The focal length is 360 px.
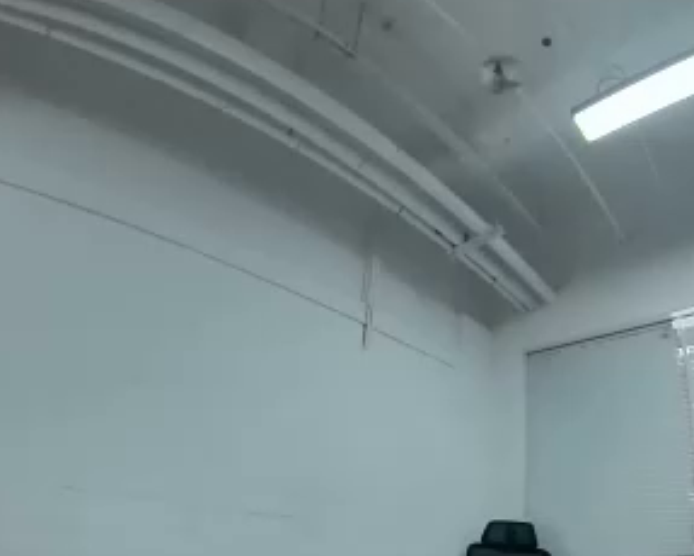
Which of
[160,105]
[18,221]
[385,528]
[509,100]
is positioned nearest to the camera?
[18,221]

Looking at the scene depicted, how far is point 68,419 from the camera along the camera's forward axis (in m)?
1.01

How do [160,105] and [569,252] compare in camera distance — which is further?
[569,252]

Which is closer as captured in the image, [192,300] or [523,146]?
[192,300]

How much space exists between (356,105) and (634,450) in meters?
2.80

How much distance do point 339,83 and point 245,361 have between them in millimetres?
1917

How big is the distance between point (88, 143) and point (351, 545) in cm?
230.4

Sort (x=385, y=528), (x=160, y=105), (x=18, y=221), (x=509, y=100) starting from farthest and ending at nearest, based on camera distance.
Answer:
(x=509, y=100), (x=160, y=105), (x=385, y=528), (x=18, y=221)

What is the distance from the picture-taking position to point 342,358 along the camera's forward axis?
6.112ft

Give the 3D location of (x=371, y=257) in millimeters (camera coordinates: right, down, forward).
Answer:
(150, -130, 2337)

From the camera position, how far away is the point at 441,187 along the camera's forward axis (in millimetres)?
1979

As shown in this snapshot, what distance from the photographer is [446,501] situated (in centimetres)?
190.8

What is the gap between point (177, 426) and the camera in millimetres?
1233

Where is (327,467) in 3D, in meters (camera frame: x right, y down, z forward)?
(-0.084, 0.882, 1.543)

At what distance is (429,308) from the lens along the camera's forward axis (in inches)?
98.65

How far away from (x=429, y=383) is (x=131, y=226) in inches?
73.10

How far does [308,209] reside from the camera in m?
2.18

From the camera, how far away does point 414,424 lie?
6.545ft

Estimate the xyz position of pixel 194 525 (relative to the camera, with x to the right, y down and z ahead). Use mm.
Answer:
(-585, 914, 1089)

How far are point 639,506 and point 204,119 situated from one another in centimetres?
328.0

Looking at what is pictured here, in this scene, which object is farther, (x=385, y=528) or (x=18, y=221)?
(x=385, y=528)

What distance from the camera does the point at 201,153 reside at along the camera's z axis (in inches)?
74.39

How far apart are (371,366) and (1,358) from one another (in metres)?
1.71
